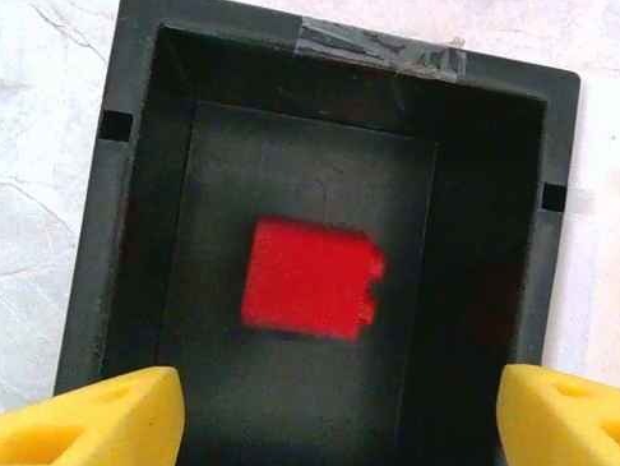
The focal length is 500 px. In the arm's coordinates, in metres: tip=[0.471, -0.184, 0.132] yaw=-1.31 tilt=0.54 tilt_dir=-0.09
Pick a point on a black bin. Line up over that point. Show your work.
Black bin: at (245, 112)
Where the gripper would land: (295, 324)
Error right in the image ≈ -0.015 m
Error up in the image ≈ 0.075 m
Image right, in the arm's axes = (cos(yaw), sin(yaw)) = (cos(-1.31), sin(-1.31)) = (0.258, -0.966)
Image up, in the arm's axes = (-sin(yaw), cos(yaw)) = (0.966, 0.258)
Move = error right · image right + error up · image up = -0.015 · (0.258, -0.966) + 0.075 · (0.966, 0.258) = (0.069, 0.034) m
New position = tip + move = (0.471, -0.184) + (0.069, 0.034) = (0.540, -0.150) m
Distance to move = √(0.069² + 0.034²) = 0.077 m
Lined up before moving (within 0.02 m)? 0.077 ≥ 0.02, so no
